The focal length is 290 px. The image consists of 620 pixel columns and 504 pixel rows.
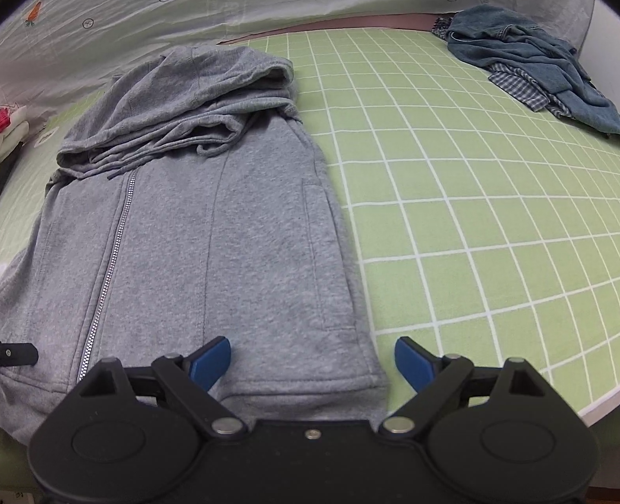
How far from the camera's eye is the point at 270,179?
0.209 metres

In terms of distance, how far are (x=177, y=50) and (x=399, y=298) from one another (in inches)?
13.65

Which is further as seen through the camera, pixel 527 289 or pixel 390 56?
pixel 390 56

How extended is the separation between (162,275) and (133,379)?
0.115 m

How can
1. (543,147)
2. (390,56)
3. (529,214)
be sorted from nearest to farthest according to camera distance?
(529,214) → (543,147) → (390,56)

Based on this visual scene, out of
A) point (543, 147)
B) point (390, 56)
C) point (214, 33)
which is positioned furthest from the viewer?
point (214, 33)

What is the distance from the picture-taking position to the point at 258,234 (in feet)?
0.603

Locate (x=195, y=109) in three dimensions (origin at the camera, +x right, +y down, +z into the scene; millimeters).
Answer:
(-122, -152, 268)

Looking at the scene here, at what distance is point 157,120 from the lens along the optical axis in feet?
0.857

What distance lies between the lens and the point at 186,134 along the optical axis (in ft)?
0.824

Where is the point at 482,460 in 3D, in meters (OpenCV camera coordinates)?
(0.033, 0.039, 0.037)

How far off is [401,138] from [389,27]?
1.463ft

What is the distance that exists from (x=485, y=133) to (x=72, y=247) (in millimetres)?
425

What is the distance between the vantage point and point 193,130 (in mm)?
254

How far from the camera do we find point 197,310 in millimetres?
159

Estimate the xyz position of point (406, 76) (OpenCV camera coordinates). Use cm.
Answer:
(12.6, -23.6, 32.4)

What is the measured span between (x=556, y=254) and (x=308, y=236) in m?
0.196

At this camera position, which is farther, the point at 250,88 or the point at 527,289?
the point at 250,88

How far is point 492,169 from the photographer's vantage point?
22.2 centimetres

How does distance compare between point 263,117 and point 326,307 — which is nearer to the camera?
point 326,307

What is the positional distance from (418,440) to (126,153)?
348 mm

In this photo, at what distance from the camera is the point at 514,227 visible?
0.187m

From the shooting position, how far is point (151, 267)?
0.184 m
